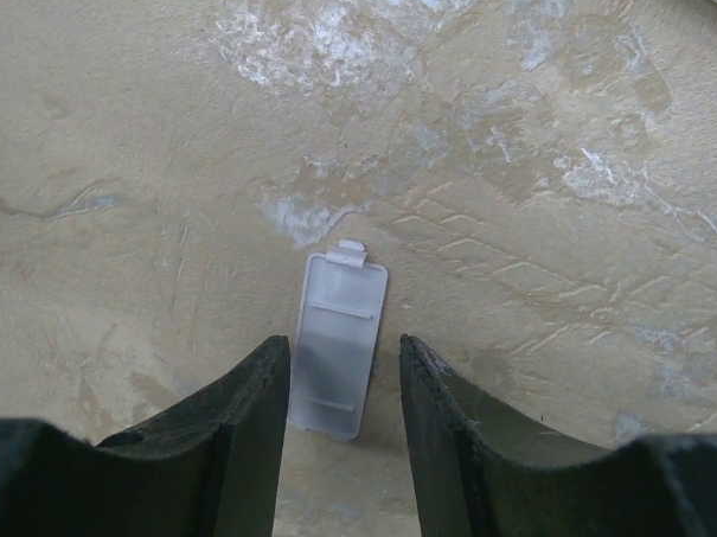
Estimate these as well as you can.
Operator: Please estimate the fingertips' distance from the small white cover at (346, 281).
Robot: roughly 0.8 in
